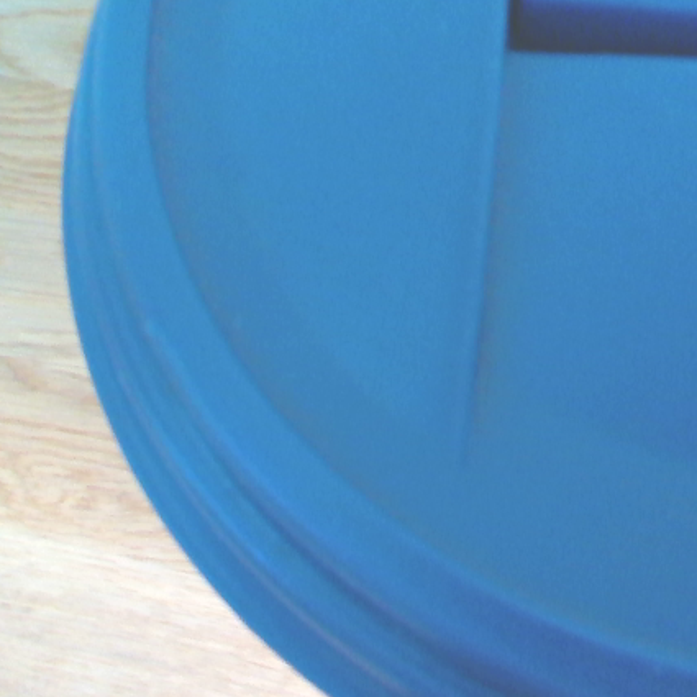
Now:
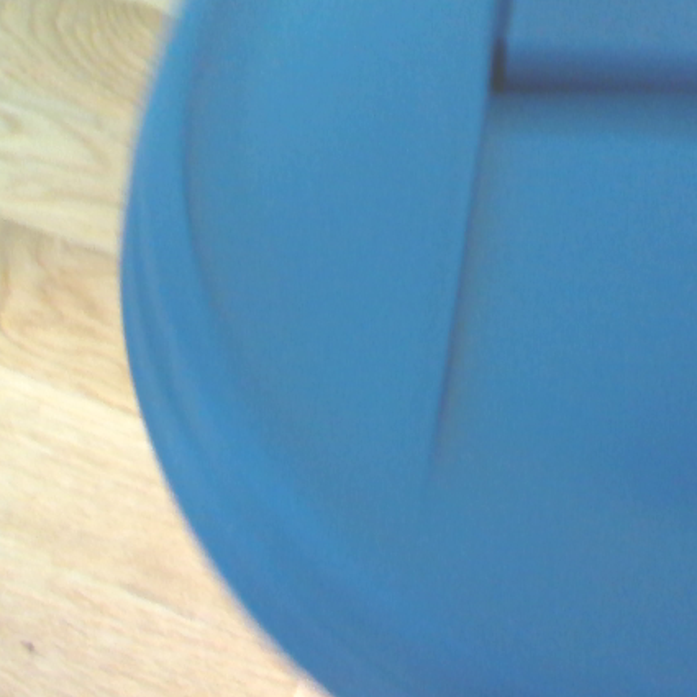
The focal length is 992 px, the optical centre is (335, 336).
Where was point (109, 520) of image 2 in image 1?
out of view
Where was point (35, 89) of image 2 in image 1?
out of view
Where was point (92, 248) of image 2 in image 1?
out of view
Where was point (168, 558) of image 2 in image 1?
out of view
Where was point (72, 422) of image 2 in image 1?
out of view
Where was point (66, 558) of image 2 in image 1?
out of view
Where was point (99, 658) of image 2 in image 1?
out of view
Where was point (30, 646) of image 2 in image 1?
out of view
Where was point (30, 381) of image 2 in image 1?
out of view
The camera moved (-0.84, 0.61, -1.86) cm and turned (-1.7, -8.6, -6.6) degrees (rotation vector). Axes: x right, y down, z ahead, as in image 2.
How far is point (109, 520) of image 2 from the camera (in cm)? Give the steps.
Match in image 1: out of view, so can't triangulate
Estimated depth ≈ 33.6 cm
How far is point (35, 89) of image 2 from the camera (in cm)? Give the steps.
Match in image 1: out of view, so can't triangulate
Estimated depth ≈ 40.3 cm
